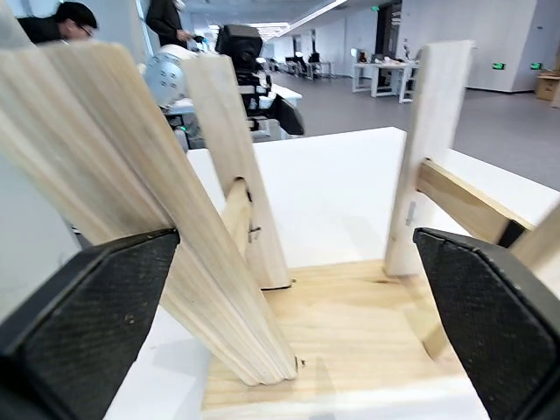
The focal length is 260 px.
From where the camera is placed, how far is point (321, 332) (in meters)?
0.24

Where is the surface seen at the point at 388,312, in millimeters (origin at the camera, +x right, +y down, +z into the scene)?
(95, 87, 257)

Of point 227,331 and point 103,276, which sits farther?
point 227,331

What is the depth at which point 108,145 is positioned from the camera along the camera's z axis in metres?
0.08

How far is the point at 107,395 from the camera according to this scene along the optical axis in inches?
2.45

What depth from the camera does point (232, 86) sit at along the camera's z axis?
195 mm

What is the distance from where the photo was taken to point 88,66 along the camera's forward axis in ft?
0.23

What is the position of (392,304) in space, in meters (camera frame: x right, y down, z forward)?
(0.101, 0.081, 0.265)

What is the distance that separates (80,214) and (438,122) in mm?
241

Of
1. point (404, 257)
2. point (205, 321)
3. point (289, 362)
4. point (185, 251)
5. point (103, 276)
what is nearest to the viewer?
point (103, 276)

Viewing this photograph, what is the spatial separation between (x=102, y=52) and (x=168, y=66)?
33.5cm

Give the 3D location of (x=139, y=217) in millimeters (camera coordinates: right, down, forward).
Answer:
(-54, -2, 94)

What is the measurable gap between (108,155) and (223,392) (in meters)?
0.20

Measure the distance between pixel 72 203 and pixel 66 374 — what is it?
0.195 ft

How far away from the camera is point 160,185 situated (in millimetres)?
90

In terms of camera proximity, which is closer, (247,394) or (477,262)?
(477,262)

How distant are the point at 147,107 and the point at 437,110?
212 mm

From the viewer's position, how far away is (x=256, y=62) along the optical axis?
28.5cm

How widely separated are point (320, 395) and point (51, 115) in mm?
222

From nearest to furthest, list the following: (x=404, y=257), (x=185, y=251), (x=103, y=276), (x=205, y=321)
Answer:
1. (x=103, y=276)
2. (x=185, y=251)
3. (x=205, y=321)
4. (x=404, y=257)

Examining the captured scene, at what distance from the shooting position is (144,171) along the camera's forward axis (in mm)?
87

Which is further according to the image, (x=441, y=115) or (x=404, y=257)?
(x=404, y=257)

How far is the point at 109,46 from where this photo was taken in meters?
0.07
